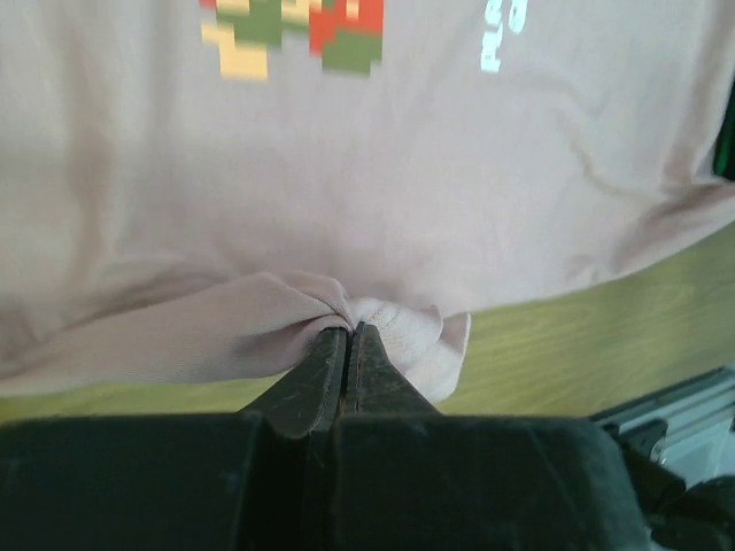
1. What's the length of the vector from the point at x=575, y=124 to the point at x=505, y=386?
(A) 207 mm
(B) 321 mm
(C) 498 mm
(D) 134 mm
(A)
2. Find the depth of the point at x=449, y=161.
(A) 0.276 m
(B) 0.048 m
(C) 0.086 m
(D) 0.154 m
(A)
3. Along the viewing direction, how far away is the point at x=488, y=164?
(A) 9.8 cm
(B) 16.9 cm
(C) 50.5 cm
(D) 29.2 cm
(D)
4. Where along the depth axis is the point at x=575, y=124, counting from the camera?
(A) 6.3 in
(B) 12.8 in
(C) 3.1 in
(B)
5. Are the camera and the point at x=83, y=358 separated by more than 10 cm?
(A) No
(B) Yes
(B)
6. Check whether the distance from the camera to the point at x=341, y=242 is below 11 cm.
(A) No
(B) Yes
(A)
